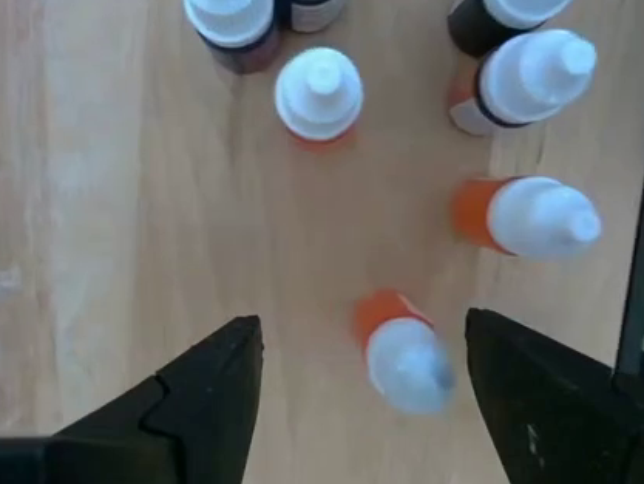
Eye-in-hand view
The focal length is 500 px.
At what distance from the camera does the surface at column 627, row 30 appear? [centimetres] Depth: 13.4 centimetres.
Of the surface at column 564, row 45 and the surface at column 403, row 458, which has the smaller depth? I'd say the surface at column 564, row 45.
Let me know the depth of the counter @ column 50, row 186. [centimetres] Somewhere near 13.2 centimetres.
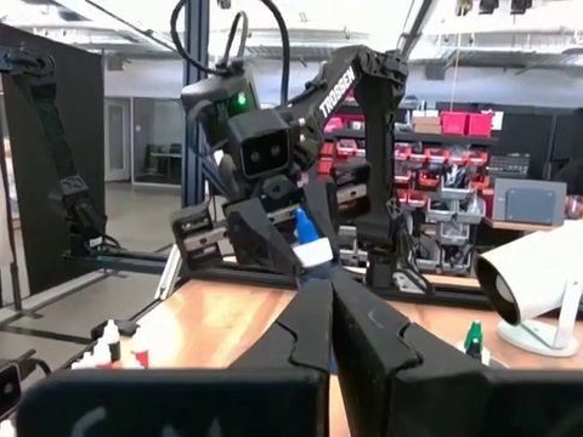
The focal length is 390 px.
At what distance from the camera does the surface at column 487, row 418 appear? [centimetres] Depth: 3.6 centimetres.
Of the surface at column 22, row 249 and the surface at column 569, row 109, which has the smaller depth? I'd say the surface at column 22, row 249.
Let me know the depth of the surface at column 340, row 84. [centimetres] Somewhere near 51.6 centimetres.
